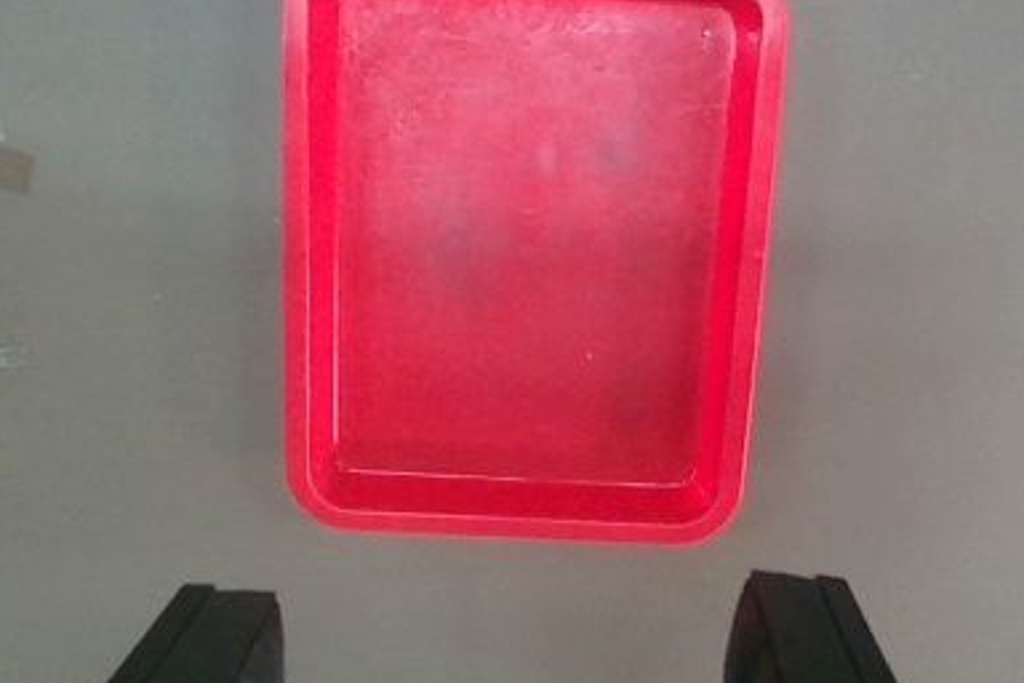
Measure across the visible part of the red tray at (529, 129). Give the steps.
True size ≈ 26.2 cm
Opposite edges: (286, 228), (763, 250)
Apparent size = √((763 - 286)² + (250 - 228)²) = 478 px
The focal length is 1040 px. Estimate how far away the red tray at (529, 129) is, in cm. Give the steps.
Distance from the camera = focal length × true size / apparent size = 1040 × 26.2 / 478 = 57.0 cm
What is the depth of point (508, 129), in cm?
57.8
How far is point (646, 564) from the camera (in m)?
0.64
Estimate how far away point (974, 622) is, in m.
0.65
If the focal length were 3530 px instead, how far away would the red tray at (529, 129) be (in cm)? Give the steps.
Distance from the camera = focal length × true size / apparent size = 3530 × 26.2 / 478 = 193.5 cm
